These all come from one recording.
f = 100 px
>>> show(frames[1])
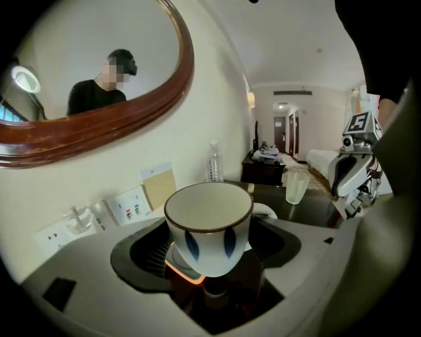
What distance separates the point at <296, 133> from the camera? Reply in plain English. I'd estimate 315 cm.
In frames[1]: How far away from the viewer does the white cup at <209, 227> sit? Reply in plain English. It's roughly 7 cm from the lens.
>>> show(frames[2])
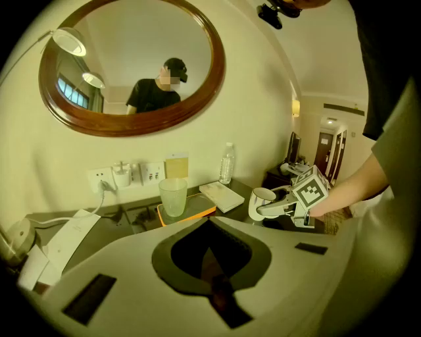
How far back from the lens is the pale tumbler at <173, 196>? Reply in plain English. Approximately 24 cm.
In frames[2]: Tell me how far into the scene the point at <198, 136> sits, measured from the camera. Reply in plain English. Roughly 43 cm.
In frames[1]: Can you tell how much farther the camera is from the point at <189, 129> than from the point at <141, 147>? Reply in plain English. Just about 14 cm.
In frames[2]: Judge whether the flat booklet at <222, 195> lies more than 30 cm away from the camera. Yes.
